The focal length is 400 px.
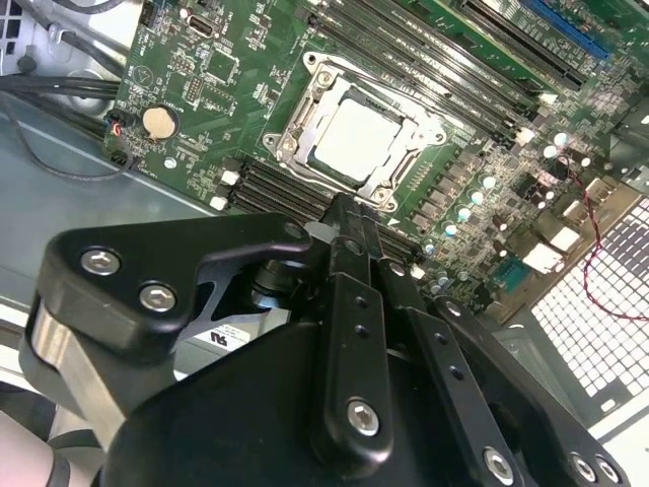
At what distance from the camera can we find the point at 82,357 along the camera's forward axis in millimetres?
66

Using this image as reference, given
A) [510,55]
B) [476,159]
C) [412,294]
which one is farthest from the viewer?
[476,159]

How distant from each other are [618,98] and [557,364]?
0.17 m

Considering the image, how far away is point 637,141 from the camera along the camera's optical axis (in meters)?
0.24

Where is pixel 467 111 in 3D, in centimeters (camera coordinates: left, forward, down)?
(-9.0, 24.8, -8.1)

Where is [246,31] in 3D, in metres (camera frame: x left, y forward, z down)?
(0.044, 0.231, -0.121)

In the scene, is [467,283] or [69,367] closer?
[69,367]

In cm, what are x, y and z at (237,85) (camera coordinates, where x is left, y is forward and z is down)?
(5.2, 24.5, -9.5)

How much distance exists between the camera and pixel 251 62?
0.783 feet

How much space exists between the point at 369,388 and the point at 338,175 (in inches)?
8.38

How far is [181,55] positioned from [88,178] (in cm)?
9.1

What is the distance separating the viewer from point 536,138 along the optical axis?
0.26 metres

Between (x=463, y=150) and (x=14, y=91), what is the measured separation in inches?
11.49

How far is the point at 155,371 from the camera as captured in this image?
6.9 centimetres

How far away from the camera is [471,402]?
75 millimetres

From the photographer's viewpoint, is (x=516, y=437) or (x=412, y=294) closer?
(x=516, y=437)

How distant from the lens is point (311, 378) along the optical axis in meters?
0.07

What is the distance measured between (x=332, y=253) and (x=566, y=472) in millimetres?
70

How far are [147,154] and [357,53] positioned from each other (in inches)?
5.91

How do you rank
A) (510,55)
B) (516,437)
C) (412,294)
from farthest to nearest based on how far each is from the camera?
(510,55) > (412,294) > (516,437)

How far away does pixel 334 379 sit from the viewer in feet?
0.22

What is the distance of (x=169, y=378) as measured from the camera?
6.9cm

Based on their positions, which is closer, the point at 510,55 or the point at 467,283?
the point at 510,55
